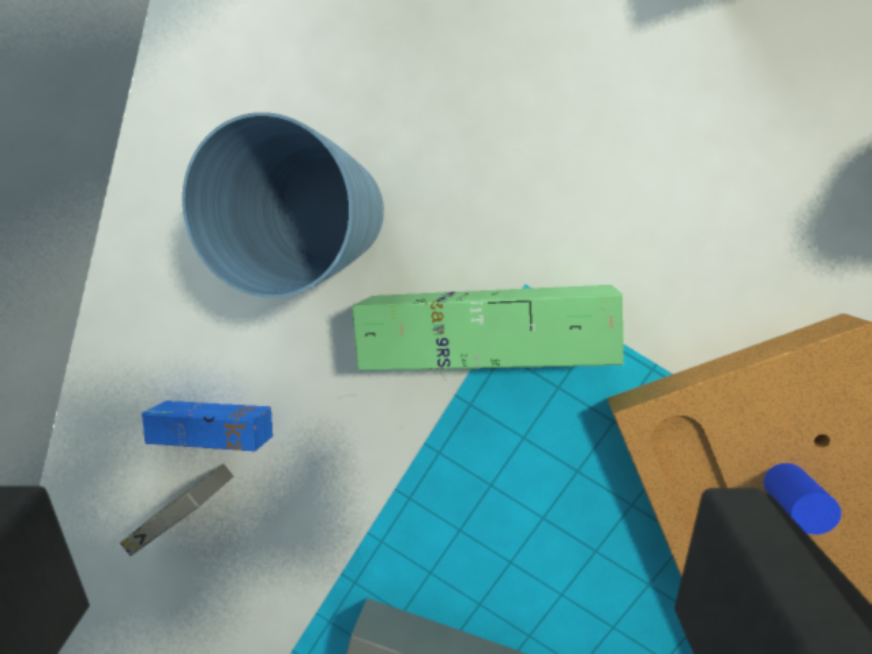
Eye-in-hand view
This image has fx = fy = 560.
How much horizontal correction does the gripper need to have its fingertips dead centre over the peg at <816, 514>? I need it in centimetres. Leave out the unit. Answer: 14.7
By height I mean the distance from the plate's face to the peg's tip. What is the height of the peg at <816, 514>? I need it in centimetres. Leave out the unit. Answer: 2.7
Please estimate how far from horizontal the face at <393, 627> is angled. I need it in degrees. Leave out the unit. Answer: 90
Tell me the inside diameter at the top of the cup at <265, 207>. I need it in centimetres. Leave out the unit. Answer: 6.4
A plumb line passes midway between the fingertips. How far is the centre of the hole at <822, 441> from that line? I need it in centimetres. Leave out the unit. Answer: 15.1
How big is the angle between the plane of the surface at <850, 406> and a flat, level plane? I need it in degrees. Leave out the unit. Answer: 0
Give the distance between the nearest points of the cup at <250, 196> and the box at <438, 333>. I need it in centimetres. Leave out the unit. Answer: 1.6
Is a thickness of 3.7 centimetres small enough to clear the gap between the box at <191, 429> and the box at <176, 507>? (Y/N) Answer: N
